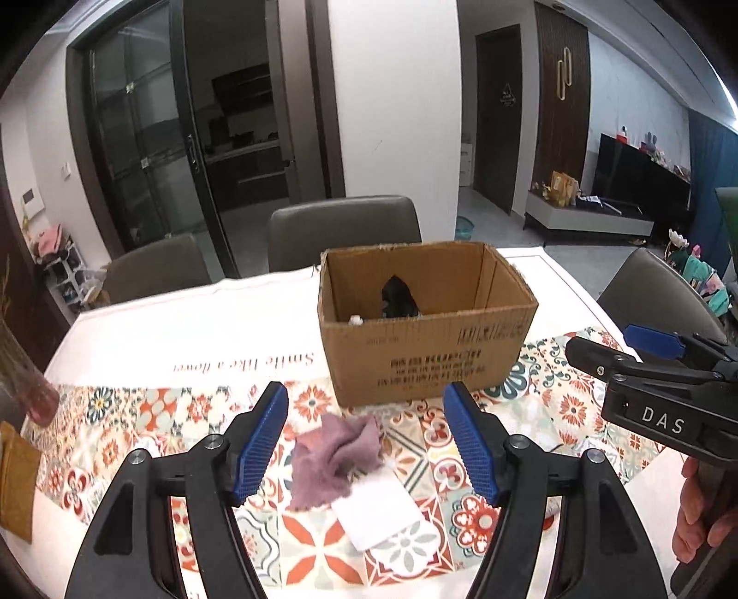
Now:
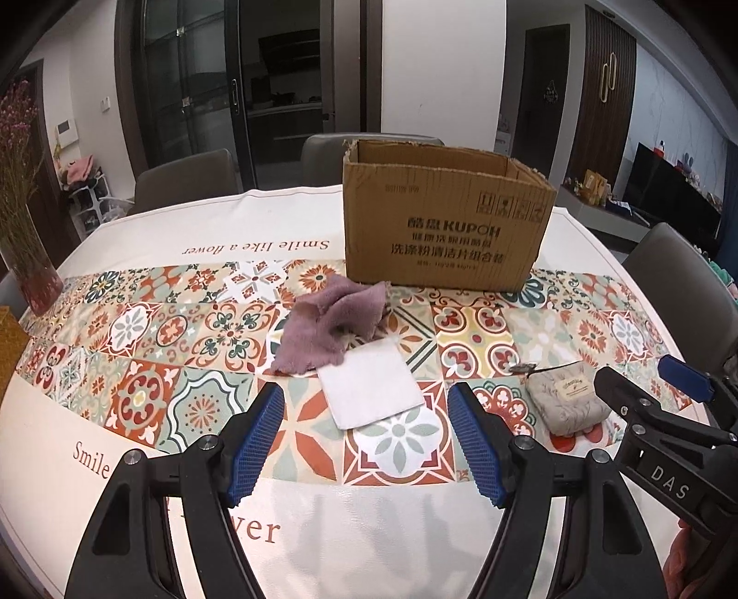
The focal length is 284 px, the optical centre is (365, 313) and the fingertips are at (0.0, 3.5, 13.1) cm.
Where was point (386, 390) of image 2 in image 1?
[390, 511]
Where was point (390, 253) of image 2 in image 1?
[376, 385]
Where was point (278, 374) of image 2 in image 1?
[298, 510]
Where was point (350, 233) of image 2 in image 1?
[336, 375]
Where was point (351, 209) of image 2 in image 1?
[333, 358]
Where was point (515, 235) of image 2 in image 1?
[496, 351]
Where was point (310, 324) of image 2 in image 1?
[315, 462]
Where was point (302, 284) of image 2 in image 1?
[297, 413]
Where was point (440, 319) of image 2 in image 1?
[429, 434]
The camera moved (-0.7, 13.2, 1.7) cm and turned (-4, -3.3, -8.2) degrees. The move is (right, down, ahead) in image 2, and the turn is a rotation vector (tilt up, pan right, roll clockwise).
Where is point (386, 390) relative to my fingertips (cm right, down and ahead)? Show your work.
Match in image 1: (390, 511)
Lens distortion: too large to triangulate
Estimated depth ≈ 24.4 cm
Right of the camera ≈ 1.8 cm
Down from the camera ≈ 6.8 cm
Offset = (right, down, depth) − fingertips = (1.8, 6.8, 24.4) − (0.0, 3.5, 13.1) = (1.8, 3.3, 11.3) cm
Is that point where the fingertips would close? no
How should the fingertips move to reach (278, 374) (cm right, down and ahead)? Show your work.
Match in image 1: (298, 510)
Lens distortion: too large to triangulate
Estimated depth ≈ 26.0 cm
Right of the camera ≈ -8.4 cm
Down from the camera ≈ 5.9 cm
Offset = (right, down, depth) − fingertips = (-8.4, 5.9, 26.0) − (0.0, 3.5, 13.1) = (-8.4, 2.4, 12.9) cm
Is that point where the fingertips would close? no
